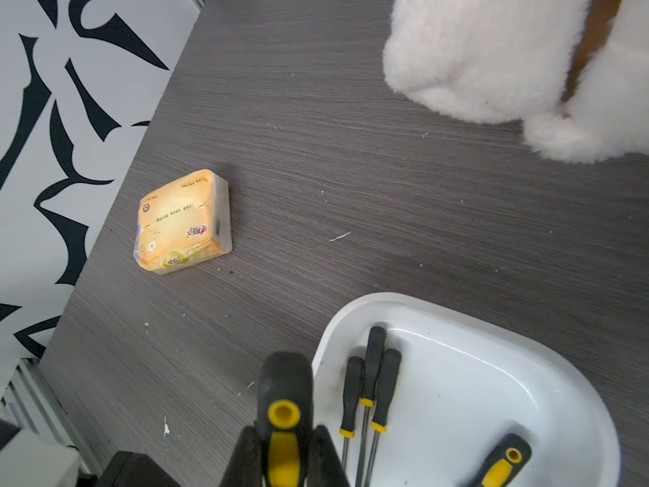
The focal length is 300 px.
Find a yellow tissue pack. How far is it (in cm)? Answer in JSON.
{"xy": [182, 221], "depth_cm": 37.3}
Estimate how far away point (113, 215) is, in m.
0.531
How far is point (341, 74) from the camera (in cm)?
36.4
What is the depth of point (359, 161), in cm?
32.5
